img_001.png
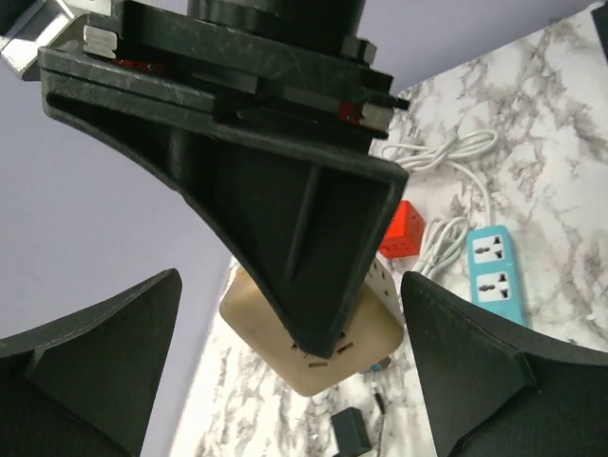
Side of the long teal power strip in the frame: right.
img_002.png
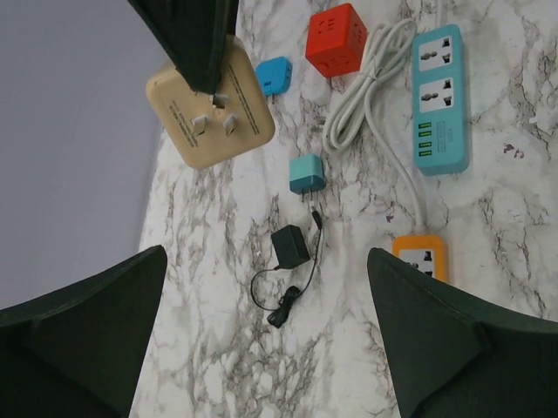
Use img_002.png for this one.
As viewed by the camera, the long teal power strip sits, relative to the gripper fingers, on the right.
